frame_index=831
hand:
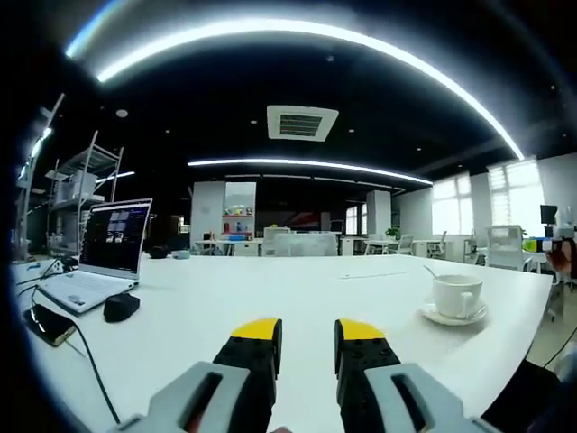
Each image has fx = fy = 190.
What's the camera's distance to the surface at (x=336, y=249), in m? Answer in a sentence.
It's about 1.374m away.

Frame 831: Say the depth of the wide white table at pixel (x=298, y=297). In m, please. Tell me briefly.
Around 0.429m.

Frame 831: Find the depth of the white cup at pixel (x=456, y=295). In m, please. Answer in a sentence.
The white cup at pixel (x=456, y=295) sits about 0.216m away.

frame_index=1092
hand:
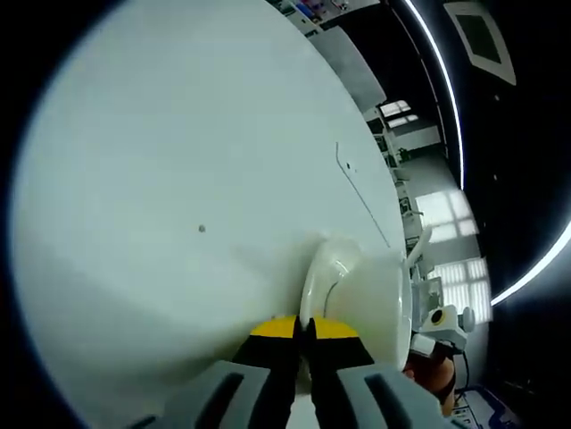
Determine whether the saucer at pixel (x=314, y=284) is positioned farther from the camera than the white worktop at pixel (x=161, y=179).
yes

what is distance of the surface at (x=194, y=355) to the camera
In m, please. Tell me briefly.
Depth: 0.064m.

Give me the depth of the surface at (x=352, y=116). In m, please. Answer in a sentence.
The camera is 0.468m from the surface at (x=352, y=116).

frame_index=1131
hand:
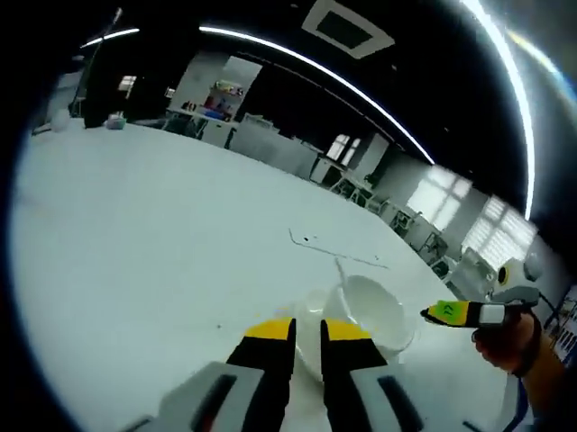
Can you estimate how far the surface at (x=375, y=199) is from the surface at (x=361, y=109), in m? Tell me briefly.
2.894m

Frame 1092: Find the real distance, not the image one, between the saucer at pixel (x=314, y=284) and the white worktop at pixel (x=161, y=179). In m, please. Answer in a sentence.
It's about 0.113m.

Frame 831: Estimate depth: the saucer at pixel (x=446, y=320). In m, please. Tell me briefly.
0.219m from the camera.

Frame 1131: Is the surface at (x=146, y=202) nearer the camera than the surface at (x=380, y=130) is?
yes

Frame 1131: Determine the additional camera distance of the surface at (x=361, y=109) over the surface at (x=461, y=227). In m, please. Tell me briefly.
Close to 0.763m.

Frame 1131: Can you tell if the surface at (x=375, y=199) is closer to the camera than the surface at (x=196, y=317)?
no

